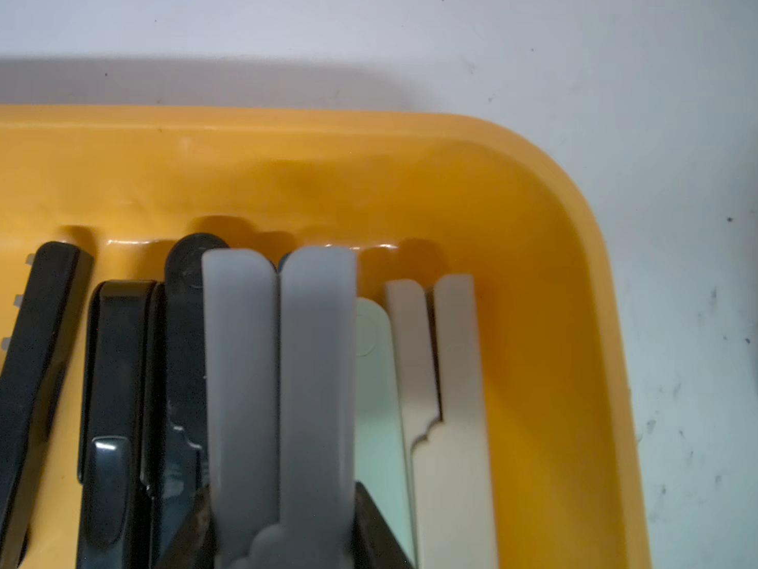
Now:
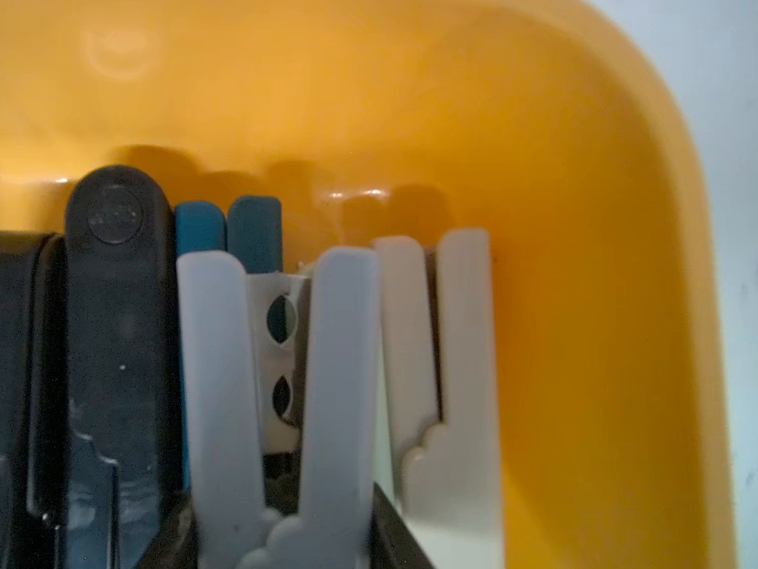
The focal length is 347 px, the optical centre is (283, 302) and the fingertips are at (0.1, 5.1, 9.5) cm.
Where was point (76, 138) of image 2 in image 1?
[166, 212]
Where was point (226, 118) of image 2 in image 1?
[278, 198]
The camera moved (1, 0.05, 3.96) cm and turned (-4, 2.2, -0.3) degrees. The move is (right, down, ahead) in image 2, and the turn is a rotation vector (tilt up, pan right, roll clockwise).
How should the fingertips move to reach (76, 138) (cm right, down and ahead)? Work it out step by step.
Match in image 1: (166, 212)
Lens distortion: small
With the camera's turn undone = (166, 212) rotated by (4, -2.2, 0.3) degrees = (149, 183)
Parallax in x = 149 - 76 = 73 px
Pixels from centre = 149 - 283 = -134 px
Depth = (focal length · move right - pixels from centre · move ahead) / parallax = (347 · 1 - (-134) · 3.96) / 73 = (347 - (-530.64)) / 73 = 877.64 / 73 = 12.0 cm
Right of the camera ≈ -7.2 cm
Down from the camera ≈ -5.3 cm
Offset = (right, down, depth) - fingertips = (-7.2, -5.3, 12.0) - (0.1, 5.1, 9.5) = (-7.3, -10.4, 2.5) cm
Between the fingers? no
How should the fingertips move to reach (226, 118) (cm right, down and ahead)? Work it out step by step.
Match in image 1: (278, 198)
Lens distortion: small
With the camera's turn undone = (278, 198) rotated by (4, -2.2, 0.3) degrees = (265, 171)
Parallax in y = 171 - 118 = 53 px
Pixels from centre = 171 - 302 = -131 px
Depth = (focal length · move down - pixels from centre · move ahead) / parallax = (347 · 0.05 - (-131) · 3.96) / 53 = (17.35 - (-518.76)) / 53 = 536.11 / 53 = 10.1 cm
Right of the camera ≈ -1.7 cm
Down from the camera ≈ -5.0 cm
Offset = (right, down, depth) - fingertips = (-1.7, -5.0, 10.1) - (0.1, 5.1, 9.5) = (-1.8, -10.1, 0.6) cm
Between the fingers? no
